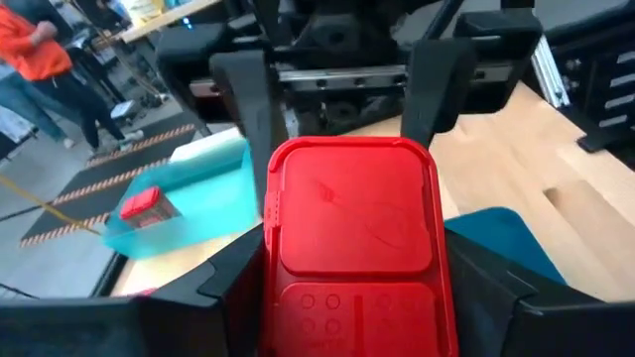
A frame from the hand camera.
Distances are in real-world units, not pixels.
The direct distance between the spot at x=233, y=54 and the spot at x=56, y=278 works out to 277.7 centimeters.
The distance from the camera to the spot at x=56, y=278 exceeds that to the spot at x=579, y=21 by 163.6 centimeters.
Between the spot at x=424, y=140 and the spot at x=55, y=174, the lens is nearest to the spot at x=424, y=140.
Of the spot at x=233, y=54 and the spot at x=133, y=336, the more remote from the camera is the spot at x=233, y=54.
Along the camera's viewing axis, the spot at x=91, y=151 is 376.4 centimeters out.
